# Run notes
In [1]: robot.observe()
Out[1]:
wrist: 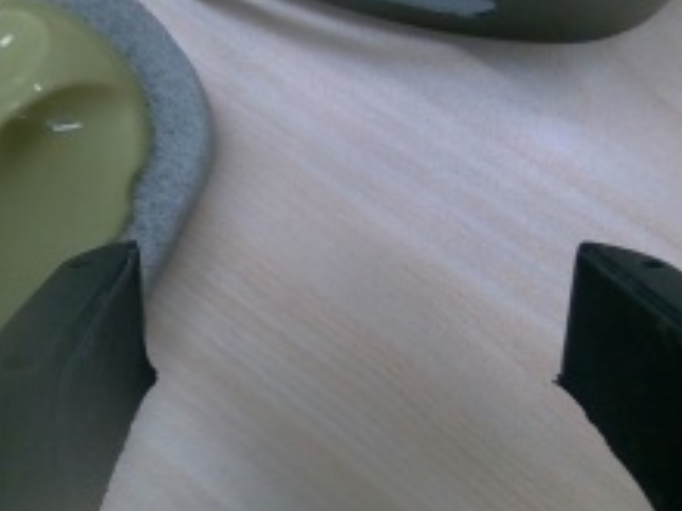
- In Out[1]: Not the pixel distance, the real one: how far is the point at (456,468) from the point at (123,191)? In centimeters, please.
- 10.4 centimeters
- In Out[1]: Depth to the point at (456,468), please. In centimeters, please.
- 17.0 centimeters
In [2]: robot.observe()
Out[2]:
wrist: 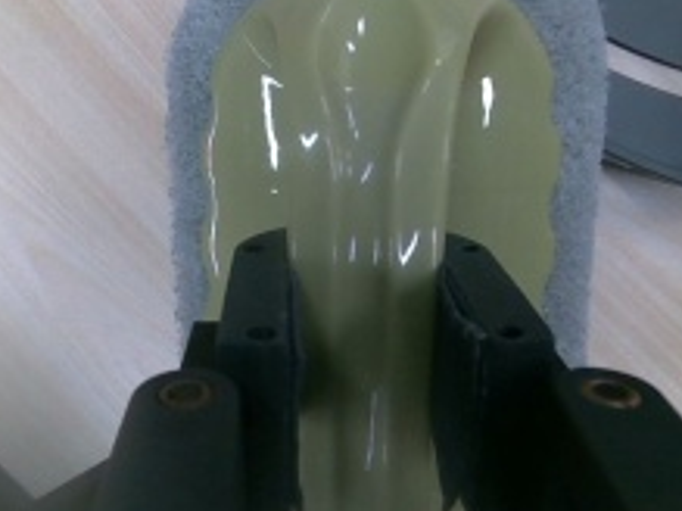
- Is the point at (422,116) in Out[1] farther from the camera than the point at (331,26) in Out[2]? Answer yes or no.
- Yes
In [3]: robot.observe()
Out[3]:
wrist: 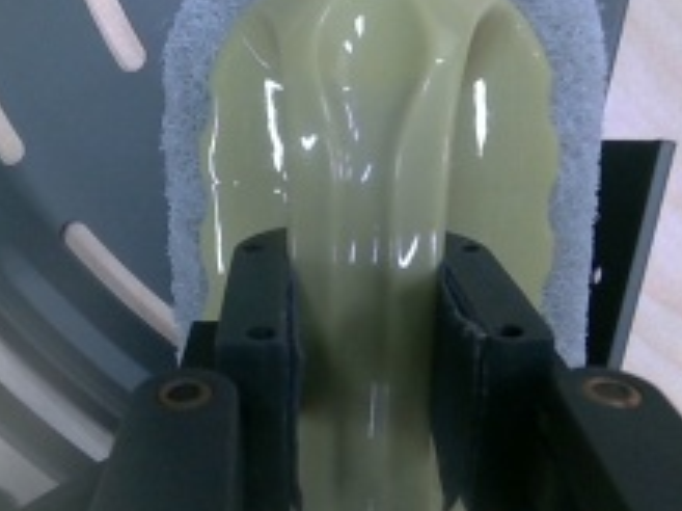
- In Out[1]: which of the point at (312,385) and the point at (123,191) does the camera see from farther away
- The point at (312,385)
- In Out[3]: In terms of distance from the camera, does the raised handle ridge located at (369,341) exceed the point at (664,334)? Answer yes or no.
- No
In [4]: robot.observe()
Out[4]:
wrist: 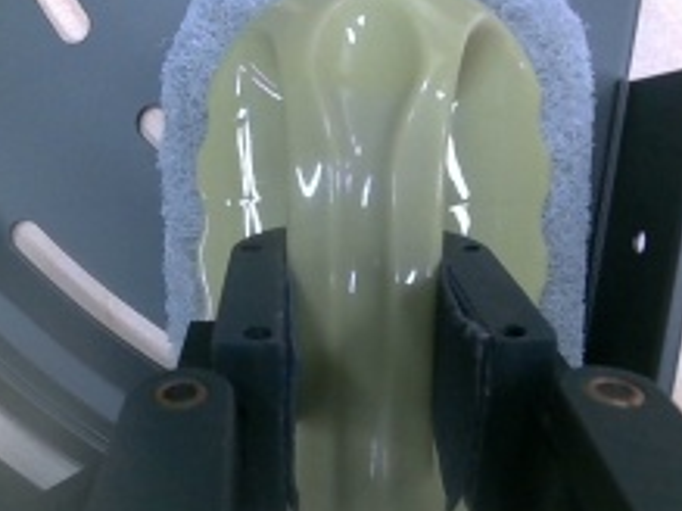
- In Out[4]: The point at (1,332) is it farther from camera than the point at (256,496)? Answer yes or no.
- Yes
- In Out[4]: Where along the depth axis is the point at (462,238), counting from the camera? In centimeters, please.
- 10.3 centimeters
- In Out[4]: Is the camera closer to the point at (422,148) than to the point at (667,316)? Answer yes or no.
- Yes
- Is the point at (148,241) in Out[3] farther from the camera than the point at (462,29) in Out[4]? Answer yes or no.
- Yes
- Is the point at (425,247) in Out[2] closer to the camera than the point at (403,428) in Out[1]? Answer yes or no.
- Yes
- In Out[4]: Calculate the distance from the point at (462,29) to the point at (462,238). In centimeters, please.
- 3.0 centimeters
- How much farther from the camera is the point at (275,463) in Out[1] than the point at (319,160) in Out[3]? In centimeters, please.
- 8.0 centimeters
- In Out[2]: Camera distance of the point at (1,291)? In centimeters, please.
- 23.8 centimeters
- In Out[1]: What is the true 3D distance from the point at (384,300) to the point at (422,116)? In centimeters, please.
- 4.6 centimeters
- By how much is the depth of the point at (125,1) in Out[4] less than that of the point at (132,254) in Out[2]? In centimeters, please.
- 9.0 centimeters
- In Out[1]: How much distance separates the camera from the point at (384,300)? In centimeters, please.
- 16.9 centimeters
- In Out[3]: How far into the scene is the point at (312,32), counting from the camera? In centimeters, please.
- 9.0 centimeters
